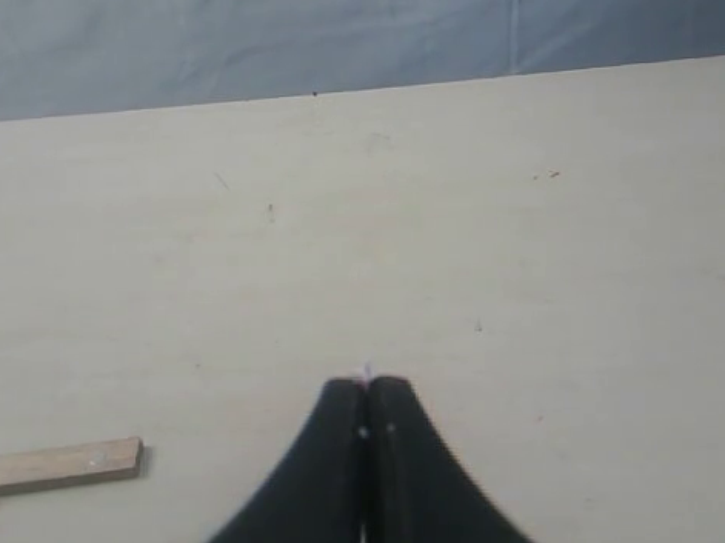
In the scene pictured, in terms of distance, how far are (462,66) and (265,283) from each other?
0.463 metres

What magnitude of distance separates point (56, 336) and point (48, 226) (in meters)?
0.129

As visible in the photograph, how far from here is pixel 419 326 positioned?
0.419m

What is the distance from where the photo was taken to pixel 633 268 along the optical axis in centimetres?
44.5

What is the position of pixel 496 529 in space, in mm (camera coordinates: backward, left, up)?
(-77, -13, -26)

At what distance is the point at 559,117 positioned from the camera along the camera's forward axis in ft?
2.002

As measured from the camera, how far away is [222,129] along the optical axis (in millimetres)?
646

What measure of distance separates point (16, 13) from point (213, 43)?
0.673ft

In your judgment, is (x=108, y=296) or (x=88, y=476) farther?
(x=108, y=296)

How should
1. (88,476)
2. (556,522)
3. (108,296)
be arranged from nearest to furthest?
1. (556,522)
2. (88,476)
3. (108,296)

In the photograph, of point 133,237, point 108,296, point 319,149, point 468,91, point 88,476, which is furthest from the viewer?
point 468,91

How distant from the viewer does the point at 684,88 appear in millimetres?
636

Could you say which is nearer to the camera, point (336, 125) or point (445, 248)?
point (445, 248)

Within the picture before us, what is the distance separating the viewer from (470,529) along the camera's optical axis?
0.077m

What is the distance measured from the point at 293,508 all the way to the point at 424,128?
1.828 ft

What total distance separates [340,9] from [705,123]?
395mm

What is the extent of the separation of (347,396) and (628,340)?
0.321 m

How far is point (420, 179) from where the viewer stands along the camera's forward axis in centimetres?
55.0

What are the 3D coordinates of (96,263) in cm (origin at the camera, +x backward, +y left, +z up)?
(-49.8, 17.3, 0.5)

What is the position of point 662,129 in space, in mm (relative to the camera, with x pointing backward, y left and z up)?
(-579, -231, 109)

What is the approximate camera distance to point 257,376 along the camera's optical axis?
40.0cm

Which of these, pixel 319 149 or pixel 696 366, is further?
pixel 319 149

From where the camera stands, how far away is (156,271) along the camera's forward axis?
484 mm
